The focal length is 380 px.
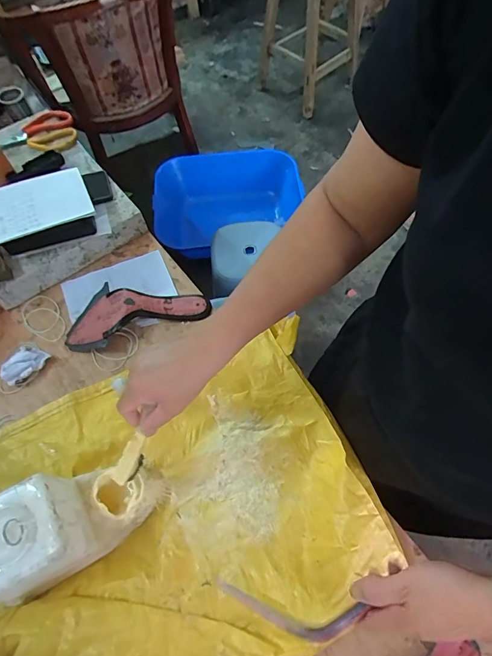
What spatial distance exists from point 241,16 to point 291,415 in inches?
102.28

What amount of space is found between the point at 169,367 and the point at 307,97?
1981mm

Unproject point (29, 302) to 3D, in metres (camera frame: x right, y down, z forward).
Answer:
(-0.397, -0.041, 0.732)

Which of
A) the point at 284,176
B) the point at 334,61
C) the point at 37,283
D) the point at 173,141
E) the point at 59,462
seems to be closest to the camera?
the point at 59,462

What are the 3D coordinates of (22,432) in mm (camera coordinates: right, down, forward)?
(-332, 160, 578)

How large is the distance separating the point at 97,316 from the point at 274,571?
0.485m

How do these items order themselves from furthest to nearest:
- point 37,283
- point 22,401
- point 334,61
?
point 334,61 → point 37,283 → point 22,401

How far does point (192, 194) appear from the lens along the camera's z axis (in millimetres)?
1746

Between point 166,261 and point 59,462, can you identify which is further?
point 166,261

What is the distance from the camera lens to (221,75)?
2248 millimetres

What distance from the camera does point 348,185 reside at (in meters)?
0.348

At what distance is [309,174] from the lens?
186.6cm

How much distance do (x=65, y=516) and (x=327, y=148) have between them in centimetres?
189.6

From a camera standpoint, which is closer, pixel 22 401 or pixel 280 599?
pixel 280 599

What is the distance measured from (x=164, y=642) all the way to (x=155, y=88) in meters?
1.800

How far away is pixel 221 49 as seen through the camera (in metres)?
2.290

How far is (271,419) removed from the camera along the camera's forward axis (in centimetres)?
57.1

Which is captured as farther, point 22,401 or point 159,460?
point 22,401

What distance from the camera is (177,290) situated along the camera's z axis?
0.717 m

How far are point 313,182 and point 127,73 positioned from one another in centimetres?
86.9

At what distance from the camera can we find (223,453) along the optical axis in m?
0.548

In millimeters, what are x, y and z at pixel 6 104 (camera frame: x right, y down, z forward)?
(-777, -721, 1358)

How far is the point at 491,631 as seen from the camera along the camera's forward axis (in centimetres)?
25.0
